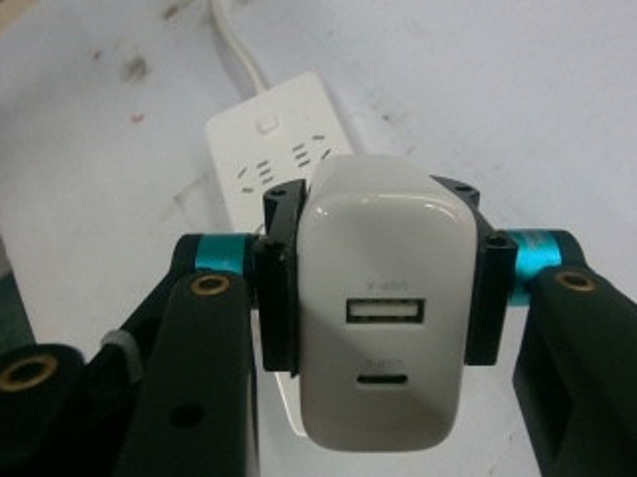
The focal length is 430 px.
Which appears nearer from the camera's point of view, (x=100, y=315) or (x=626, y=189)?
(x=626, y=189)

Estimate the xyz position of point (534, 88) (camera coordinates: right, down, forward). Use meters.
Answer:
(0.140, -0.098, 0.275)

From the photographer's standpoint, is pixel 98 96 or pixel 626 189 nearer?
pixel 626 189

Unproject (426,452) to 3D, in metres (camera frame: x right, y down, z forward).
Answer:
(0.057, 0.112, 0.223)

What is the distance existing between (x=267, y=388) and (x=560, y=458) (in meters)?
0.21

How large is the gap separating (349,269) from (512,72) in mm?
264

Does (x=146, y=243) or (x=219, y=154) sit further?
(x=146, y=243)

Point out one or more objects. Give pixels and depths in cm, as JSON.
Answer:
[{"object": "white USB charger", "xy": [379, 299], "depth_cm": 8.3}]

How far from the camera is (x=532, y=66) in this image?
0.920 ft

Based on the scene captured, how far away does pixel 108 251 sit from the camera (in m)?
0.32

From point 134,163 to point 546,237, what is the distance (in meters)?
0.33

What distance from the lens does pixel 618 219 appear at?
0.23 metres

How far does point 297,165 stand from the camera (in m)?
0.27

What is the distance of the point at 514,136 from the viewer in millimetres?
268

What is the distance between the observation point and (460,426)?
8.78 inches

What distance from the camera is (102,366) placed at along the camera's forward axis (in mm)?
67

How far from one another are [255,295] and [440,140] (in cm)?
22.7

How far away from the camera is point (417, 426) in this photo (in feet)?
0.30
